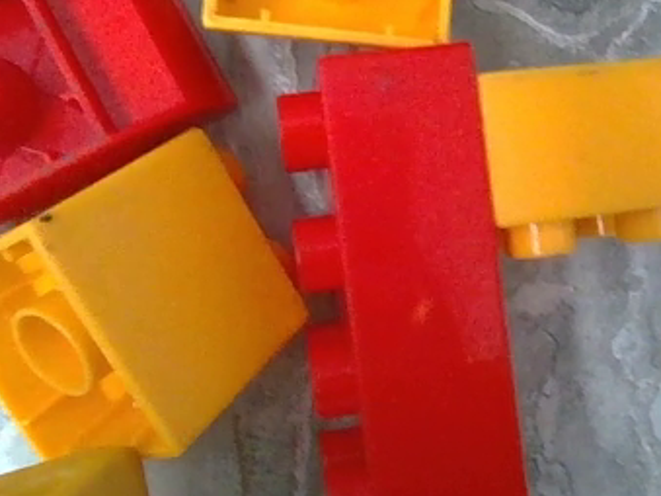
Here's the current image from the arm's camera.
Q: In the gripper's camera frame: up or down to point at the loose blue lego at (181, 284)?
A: No loose blue lego in view, so I can't say.
Q: gripper has to go right for the yellow cube at (123, 289)? Return a boolean.
A: False
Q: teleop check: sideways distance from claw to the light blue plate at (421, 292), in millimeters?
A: No light blue plate in view, so I can't say.
